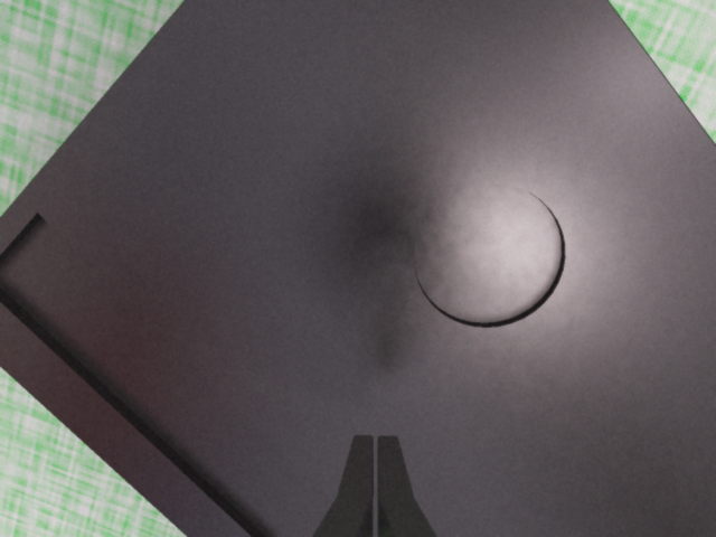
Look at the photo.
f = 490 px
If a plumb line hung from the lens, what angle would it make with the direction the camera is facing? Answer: approximately 16°
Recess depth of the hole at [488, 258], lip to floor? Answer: approximately 3 mm
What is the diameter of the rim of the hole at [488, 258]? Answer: approximately 35 mm
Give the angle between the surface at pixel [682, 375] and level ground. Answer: approximately 0°
